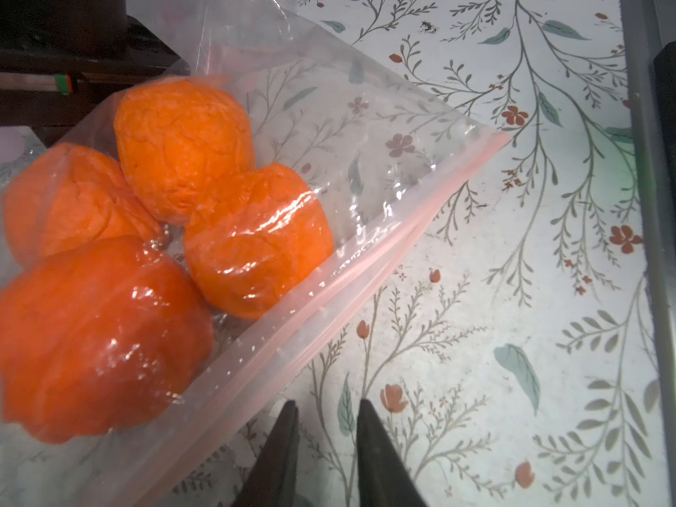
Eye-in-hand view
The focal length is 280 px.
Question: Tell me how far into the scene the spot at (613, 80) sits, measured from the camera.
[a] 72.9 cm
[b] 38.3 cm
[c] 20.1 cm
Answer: [c] 20.1 cm

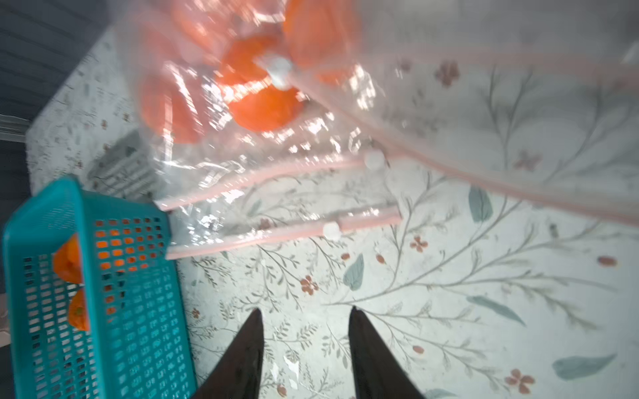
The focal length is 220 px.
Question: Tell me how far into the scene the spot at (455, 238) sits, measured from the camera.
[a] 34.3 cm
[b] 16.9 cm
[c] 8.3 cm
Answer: [b] 16.9 cm

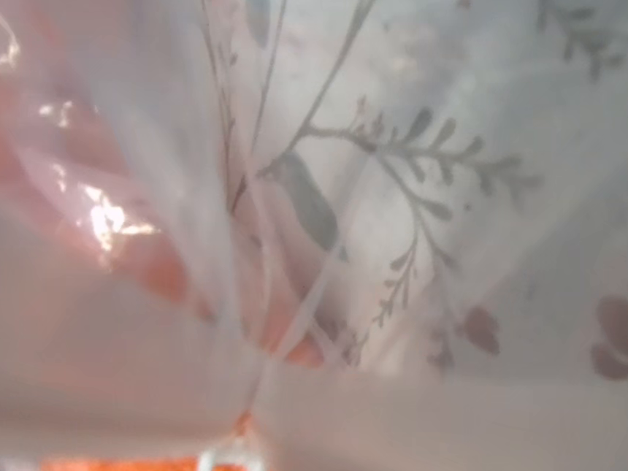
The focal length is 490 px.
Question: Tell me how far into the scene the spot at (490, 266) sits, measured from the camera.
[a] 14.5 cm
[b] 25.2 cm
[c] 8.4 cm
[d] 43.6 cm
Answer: [c] 8.4 cm

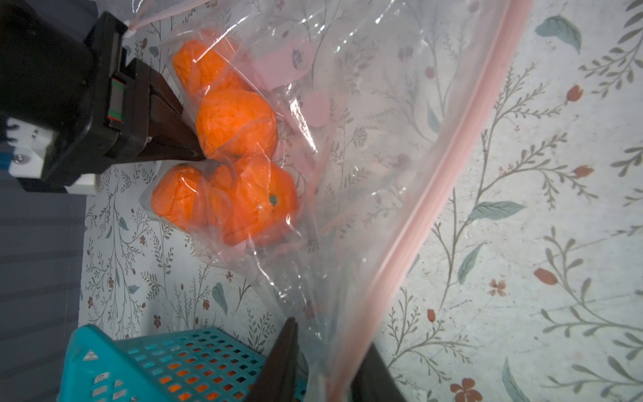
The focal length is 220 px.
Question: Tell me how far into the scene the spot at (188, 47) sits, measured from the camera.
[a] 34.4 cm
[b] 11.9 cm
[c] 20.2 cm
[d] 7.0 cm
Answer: [c] 20.2 cm

